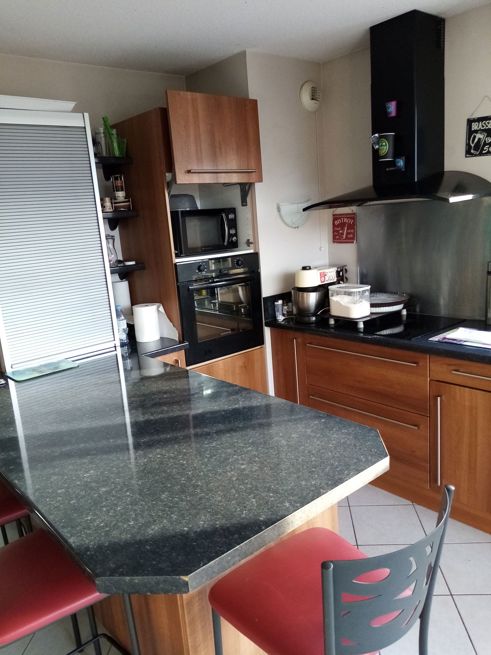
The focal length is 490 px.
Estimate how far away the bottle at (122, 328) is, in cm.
294.6
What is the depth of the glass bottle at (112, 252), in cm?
294.0
